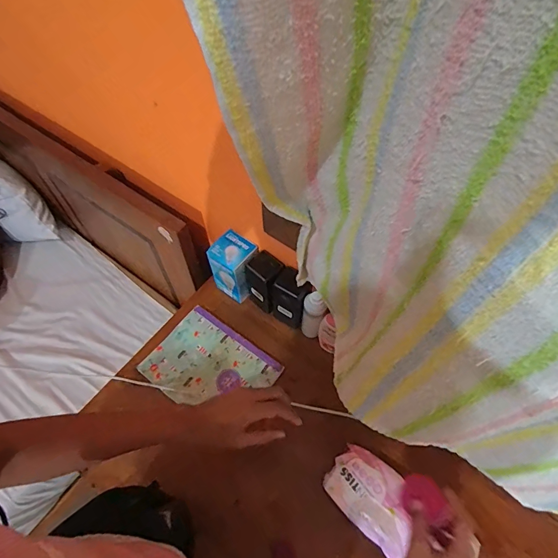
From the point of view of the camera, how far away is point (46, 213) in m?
1.072

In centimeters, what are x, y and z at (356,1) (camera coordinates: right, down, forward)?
(4.2, -15.0, 20.3)

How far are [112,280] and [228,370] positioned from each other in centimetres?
56.6

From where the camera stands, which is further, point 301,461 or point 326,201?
point 301,461

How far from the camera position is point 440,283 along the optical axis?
27.7 cm

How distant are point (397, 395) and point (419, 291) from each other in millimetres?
128

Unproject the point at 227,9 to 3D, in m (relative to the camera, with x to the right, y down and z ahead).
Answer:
(-0.025, -0.130, 0.181)

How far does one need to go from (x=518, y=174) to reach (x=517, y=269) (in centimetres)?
5.0

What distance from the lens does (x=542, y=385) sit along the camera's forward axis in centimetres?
24.3

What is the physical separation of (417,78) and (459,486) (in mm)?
633

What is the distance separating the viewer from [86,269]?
3.497 ft

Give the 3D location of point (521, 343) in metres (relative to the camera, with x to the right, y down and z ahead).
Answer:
(0.147, 0.039, 0.229)

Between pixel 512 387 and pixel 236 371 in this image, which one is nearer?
pixel 512 387

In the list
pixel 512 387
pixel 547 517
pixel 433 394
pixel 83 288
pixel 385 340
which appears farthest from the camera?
pixel 83 288

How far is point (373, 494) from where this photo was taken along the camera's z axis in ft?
1.764

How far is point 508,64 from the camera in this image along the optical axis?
0.172m

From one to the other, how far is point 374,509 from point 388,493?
0.031 m

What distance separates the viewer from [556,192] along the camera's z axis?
0.174 meters

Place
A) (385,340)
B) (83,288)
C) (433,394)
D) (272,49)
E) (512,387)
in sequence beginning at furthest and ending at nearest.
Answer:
(83,288), (385,340), (433,394), (512,387), (272,49)

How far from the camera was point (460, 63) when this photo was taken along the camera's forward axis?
18.4 cm

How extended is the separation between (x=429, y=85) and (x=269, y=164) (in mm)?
135

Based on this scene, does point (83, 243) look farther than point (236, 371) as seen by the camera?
Yes

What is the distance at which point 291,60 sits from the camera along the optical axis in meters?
0.212
